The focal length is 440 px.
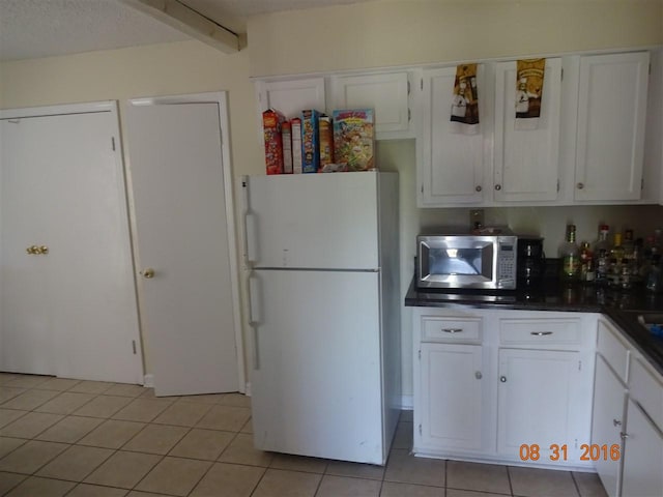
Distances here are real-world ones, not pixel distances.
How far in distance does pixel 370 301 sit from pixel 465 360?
0.56m

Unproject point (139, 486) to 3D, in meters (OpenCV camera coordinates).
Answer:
(-0.98, 1.21, 2.25)

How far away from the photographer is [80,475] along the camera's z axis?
2354 mm

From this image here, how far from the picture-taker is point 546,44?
2180 millimetres

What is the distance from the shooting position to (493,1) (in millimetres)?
2209

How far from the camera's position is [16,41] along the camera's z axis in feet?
9.25

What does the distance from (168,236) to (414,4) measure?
208cm

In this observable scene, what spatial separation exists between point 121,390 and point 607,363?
3.15 m

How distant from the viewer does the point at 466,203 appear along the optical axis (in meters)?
2.38

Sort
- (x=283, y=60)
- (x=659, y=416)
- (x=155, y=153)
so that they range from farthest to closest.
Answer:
(x=155, y=153) > (x=283, y=60) > (x=659, y=416)

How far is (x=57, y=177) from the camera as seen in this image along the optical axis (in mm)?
3295

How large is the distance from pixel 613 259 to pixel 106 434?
10.2ft

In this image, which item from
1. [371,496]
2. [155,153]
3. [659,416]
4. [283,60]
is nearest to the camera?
[659,416]

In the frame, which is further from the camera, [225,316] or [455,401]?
[225,316]

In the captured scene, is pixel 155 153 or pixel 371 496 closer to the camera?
pixel 371 496

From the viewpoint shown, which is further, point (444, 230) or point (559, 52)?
point (444, 230)

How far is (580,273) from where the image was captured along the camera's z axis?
2.45m

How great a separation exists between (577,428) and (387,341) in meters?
0.98

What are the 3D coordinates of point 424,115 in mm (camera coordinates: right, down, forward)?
(493, -708, 2357)

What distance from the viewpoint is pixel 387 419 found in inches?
93.0

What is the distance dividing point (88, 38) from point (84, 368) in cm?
241

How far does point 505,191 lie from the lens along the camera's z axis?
2324mm

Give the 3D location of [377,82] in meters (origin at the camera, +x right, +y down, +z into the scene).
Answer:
(0.25, -0.91, 2.43)
